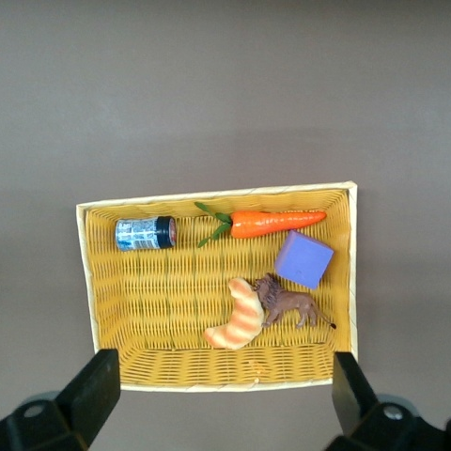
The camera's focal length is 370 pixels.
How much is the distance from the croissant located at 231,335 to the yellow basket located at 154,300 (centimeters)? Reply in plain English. The actual distance between the croissant located at 231,335 and the yellow basket located at 154,300 is close to 13.7 centimeters.
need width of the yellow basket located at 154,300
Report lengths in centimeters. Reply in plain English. The width of the yellow basket located at 154,300 is 37.8 centimeters.
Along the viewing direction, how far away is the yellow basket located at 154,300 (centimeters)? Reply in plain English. The yellow basket located at 154,300 lies at roughly 58.1 centimeters from the camera.
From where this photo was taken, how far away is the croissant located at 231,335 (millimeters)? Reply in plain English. The croissant located at 231,335 is at a depth of 553 millimeters.
